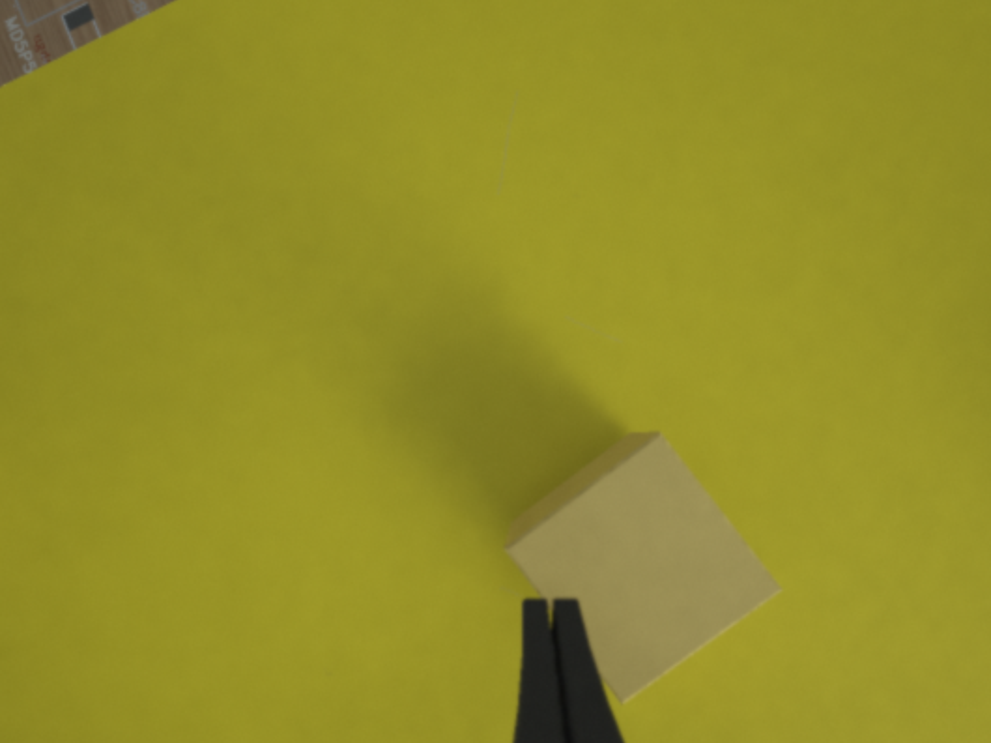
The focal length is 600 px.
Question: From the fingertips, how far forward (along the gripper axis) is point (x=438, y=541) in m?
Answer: 0.058 m.

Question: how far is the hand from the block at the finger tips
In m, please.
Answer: 0.027 m.

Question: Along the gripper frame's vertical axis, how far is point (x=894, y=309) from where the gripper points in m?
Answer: Up by 0.045 m.

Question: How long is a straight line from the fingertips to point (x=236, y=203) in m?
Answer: 0.163 m.

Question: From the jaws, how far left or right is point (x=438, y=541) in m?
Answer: Left by 0.030 m.

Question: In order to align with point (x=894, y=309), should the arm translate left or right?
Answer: Right.

